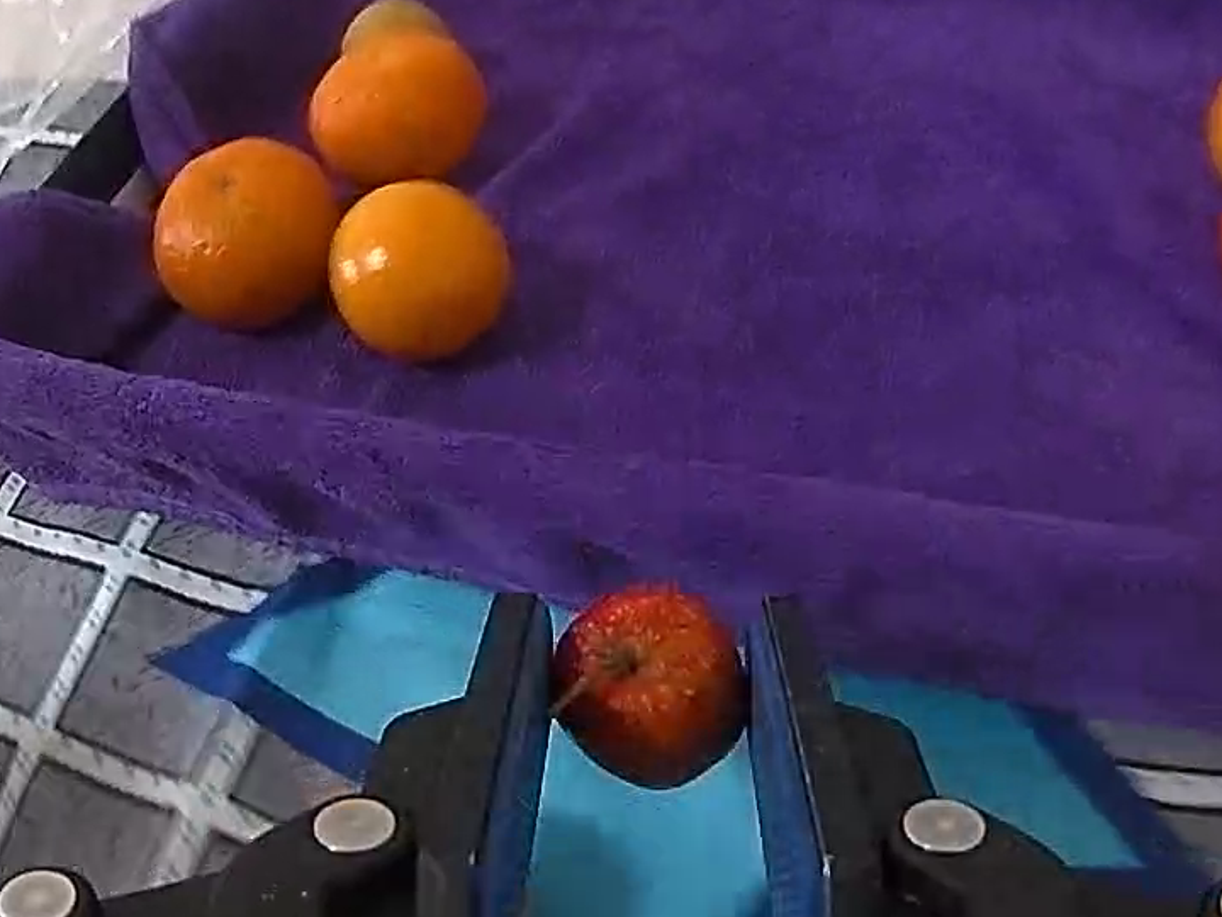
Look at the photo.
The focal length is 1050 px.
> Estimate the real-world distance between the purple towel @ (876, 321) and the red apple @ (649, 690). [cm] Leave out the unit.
10.8
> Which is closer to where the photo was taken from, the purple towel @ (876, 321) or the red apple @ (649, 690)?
red apple
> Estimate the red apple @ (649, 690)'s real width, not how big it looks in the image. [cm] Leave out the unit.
2.1
